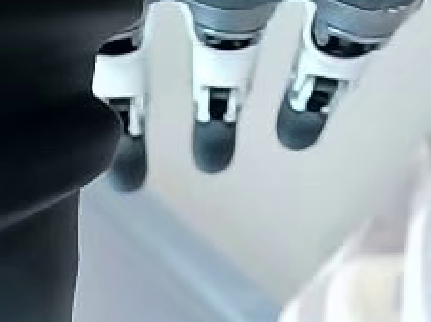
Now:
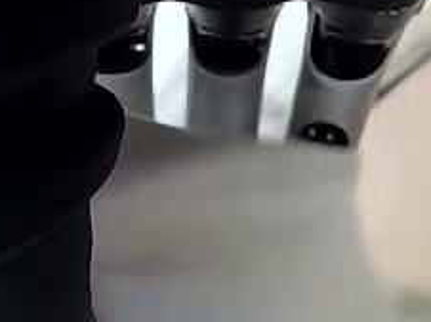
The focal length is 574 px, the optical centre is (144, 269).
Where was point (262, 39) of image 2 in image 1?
on the gripper
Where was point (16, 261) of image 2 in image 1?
on the gripper
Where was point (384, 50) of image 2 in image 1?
on the gripper
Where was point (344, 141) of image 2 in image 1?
on the gripper
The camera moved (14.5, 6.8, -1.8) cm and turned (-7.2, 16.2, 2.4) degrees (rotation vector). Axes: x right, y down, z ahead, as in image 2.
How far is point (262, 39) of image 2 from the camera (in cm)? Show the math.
Match in image 1: it moves with the camera, so can't triangulate
Estimated depth ~ 11.3 cm
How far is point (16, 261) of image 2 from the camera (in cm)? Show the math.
Match in image 1: it moves with the camera, so can't triangulate
Estimated depth ~ 6.5 cm
